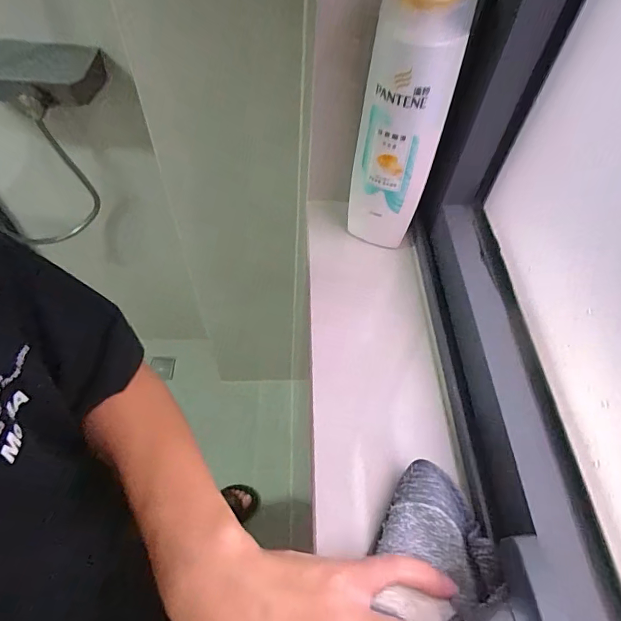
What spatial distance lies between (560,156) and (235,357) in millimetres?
1264

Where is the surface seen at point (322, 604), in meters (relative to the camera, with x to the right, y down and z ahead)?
(0.007, 0.156, 0.222)

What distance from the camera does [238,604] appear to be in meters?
0.225

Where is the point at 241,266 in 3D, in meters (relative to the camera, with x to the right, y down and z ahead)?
(-0.208, -0.135, 1.265)

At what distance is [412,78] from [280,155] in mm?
657

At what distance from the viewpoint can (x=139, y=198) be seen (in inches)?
44.50

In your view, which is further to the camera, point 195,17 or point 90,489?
point 195,17

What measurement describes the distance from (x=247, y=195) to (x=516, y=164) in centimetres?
81.4

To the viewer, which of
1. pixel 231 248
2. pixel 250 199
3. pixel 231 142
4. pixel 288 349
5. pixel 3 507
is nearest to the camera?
pixel 3 507

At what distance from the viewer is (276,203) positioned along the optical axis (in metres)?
1.056

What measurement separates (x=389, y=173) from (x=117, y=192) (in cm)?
98.2

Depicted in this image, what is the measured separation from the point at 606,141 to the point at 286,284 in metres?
1.011

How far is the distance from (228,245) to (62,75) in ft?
1.733

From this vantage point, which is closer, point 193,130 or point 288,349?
point 193,130

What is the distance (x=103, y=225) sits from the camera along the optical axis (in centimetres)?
118.2

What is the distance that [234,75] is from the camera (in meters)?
0.661

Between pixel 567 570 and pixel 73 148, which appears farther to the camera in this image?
pixel 73 148

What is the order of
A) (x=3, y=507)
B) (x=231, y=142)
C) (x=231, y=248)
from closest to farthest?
(x=3, y=507) → (x=231, y=142) → (x=231, y=248)

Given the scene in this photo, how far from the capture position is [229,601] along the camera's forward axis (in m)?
0.226

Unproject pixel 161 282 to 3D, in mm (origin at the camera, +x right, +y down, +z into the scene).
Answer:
(-454, -88, 1295)

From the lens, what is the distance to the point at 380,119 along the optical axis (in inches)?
12.35

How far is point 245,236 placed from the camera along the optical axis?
46.58 inches

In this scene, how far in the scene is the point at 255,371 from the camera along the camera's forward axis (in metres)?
1.505
